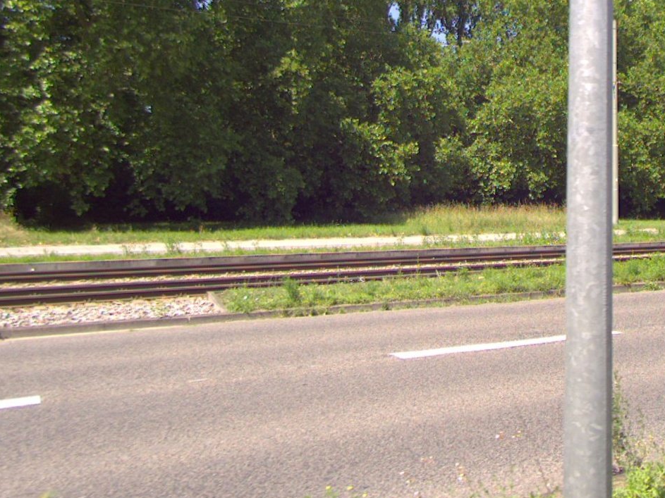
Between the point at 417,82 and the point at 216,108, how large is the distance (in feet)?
41.1

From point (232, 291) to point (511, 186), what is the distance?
44135 mm

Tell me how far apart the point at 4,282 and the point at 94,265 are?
11.3ft

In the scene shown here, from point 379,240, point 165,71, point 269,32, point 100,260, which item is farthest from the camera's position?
point 269,32

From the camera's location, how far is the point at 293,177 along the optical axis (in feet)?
98.9

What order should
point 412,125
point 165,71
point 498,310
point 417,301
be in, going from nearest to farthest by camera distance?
point 498,310 < point 417,301 < point 165,71 < point 412,125

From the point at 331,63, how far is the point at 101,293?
3088 centimetres

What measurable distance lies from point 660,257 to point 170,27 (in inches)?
679

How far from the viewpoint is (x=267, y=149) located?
1237 inches

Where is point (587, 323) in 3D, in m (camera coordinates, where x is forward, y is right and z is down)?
(8.11, 3.08, 0.88)

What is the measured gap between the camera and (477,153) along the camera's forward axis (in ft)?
171

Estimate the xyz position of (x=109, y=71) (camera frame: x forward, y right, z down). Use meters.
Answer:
(26.06, -7.86, -6.17)

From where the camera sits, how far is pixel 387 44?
121 feet

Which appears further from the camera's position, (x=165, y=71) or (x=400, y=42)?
(x=400, y=42)

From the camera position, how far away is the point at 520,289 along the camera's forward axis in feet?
38.6

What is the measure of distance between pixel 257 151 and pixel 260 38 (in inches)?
185

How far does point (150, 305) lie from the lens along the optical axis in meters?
10.0

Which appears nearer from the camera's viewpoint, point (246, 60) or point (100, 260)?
point (100, 260)

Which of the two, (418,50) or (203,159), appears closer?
(203,159)

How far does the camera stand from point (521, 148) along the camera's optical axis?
187ft

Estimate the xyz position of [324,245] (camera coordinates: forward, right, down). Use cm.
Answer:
(1835, -17, -10)

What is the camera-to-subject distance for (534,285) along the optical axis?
39.1 feet

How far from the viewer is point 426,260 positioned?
15.2m
